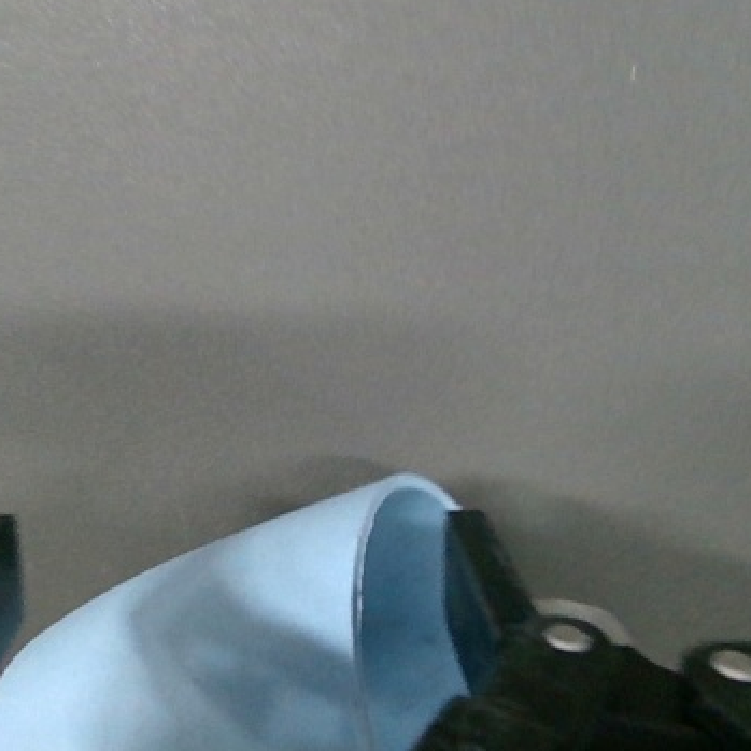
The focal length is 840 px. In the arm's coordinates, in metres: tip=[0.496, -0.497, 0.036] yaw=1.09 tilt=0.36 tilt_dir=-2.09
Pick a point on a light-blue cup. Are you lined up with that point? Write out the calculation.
Light-blue cup: pixel (216, 663)
Spot straight below the gripper: (234, 576)
Gap right in the image ≈ 0.005 m, ignoring height (the point only appears left of the landing spot because of the viewpoint)
Gap up in the image ≈ -0.007 m
Image right, in the arm's axes = (cos(yaw), sin(yaw)) = (cos(1.09), sin(1.09)) = (0.462, 0.887)
Image up, in the arm's axes = (-sin(yaw), cos(yaw)) = (-0.887, 0.462)
Move = gap right * image right + gap up * image up = 0.005 * (0.462, 0.887) + (-0.007) * (-0.887, 0.462) = (0.009, 0.001) m
Goal = tip + move = (0.496, -0.497) + (0.009, 0.001) = (0.505, -0.496) m
Distance to move = sqrt(0.009^2 + 0.001^2) = 0.009 m
Lined up (within 0.02 m)? 0.009 < 0.02, so yes
